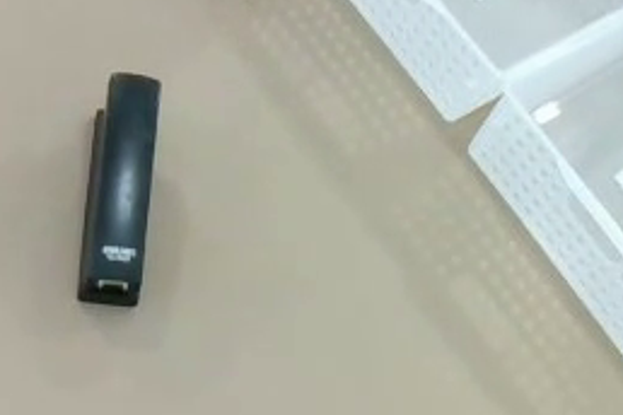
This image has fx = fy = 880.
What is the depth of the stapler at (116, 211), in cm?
46.1
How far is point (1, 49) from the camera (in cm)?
50.2
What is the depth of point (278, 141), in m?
0.543
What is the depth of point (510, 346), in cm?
53.4
